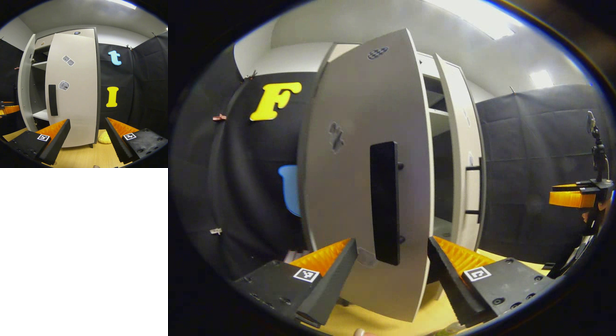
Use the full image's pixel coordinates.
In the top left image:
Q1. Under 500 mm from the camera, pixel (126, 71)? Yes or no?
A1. No.

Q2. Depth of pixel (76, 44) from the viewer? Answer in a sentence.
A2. The distance between the lens and pixel (76, 44) is 381 mm.

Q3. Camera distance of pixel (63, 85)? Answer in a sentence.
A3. The camera depth at pixel (63, 85) is 367 mm.

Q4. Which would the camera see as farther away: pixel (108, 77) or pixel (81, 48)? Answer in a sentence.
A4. Looking at pixel (108, 77) and pixel (81, 48), the one further back is pixel (108, 77).

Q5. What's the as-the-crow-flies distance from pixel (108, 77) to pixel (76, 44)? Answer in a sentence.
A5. Pixel (108, 77) and pixel (76, 44) are 849 mm apart.

